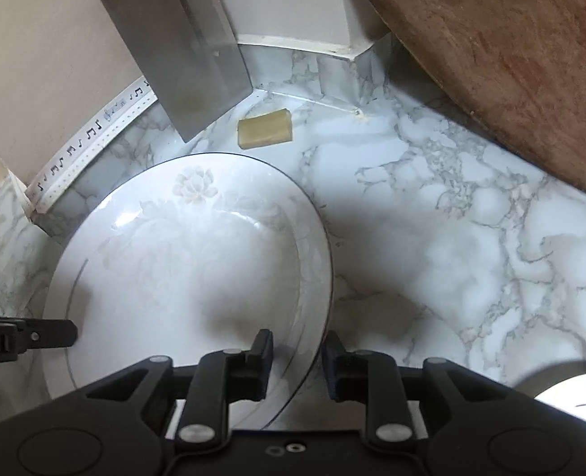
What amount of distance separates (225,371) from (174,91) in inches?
10.36

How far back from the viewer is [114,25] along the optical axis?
21.0 cm

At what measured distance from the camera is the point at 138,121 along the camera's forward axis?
10.36 inches

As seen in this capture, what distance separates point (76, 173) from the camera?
235 millimetres

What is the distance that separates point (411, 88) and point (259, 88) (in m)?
0.154

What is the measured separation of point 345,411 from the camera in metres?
0.154

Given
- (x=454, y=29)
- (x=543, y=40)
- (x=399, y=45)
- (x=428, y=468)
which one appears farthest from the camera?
(x=399, y=45)

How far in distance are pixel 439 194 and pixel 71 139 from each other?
29.2 cm

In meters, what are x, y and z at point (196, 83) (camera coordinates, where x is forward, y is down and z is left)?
(0.280, -0.144, 0.089)

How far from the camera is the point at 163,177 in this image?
0.703 feet

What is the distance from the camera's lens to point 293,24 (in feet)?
0.811

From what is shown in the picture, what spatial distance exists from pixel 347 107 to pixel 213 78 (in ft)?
0.422

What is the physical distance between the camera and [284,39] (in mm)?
266

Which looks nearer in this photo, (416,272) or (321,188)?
(416,272)

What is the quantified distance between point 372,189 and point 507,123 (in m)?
0.114

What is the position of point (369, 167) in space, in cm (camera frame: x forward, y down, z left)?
(23.8, -5.2, -5.5)

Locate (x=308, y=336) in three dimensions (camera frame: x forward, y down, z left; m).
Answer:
(0.141, 0.042, -0.006)

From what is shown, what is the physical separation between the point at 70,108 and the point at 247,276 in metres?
0.208

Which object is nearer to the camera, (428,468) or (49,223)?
(428,468)

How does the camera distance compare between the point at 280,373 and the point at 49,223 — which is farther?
the point at 49,223

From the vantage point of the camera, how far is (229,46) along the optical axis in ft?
0.924

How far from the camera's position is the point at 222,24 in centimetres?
26.3

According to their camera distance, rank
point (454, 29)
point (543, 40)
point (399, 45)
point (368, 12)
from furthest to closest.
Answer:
1. point (399, 45)
2. point (368, 12)
3. point (454, 29)
4. point (543, 40)
